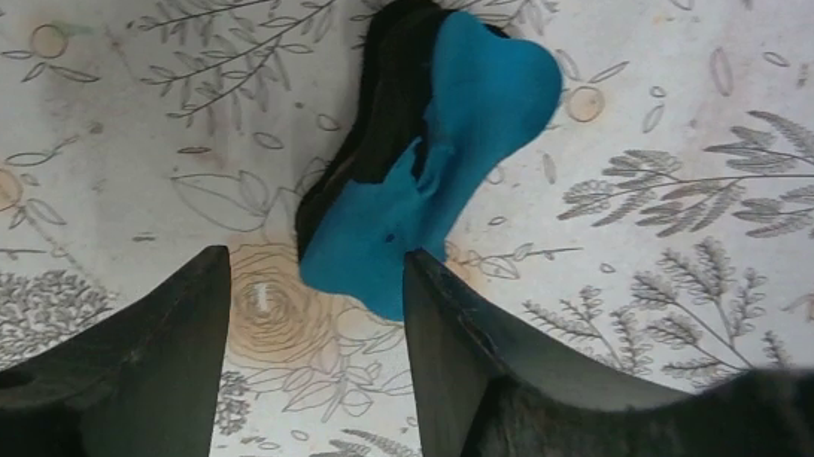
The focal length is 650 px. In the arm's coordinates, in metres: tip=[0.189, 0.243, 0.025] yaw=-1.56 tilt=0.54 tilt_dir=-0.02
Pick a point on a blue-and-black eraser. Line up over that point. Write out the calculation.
Blue-and-black eraser: at (434, 157)
Going straight down, the gripper lands at: (314, 227)
Offset right in the image ≈ 0.030 m
Offset up in the image ≈ 0.020 m
Image right, in the arm's axes = (cos(yaw), sin(yaw)) = (cos(-1.56), sin(-1.56)) = (0.011, -1.000)
Image up, in the arm's axes = (-sin(yaw), cos(yaw)) = (1.000, 0.011)
Move = offset right × image right + offset up × image up = 0.030 × (0.011, -1.000) + 0.020 × (1.000, 0.011) = (0.020, -0.030) m
New position = tip + move = (0.189, 0.243) + (0.020, -0.030) = (0.209, 0.213) m
Length of the move = √(0.020² + (-0.030)²) = 0.036 m
Lined up before the move (within 0.02 m)? 0.036 ≥ 0.02, so no
